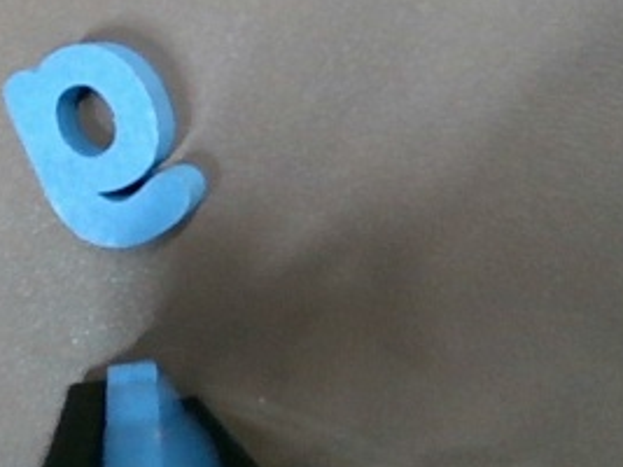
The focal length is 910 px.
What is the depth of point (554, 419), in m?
0.134
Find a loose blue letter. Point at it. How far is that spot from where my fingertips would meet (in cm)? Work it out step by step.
Where the fingertips would meet: pixel (146, 435), depth ≈ 16.4 cm
Loose blue letter: pixel (96, 148), depth ≈ 14.6 cm
Ahead = object depth - fingertip depth = 14.6 - 16.4 = -1.8 cm
Right of the fingertips ≈ -0.7 cm
Down from the fingertips ≈ -5.3 cm
Total distance = √(ahead² + right² + down²) = √((-1.8)² + (-0.7)² + (-5.3)²) = 5.6 cm
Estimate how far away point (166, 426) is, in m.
0.137
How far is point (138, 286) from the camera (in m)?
0.152
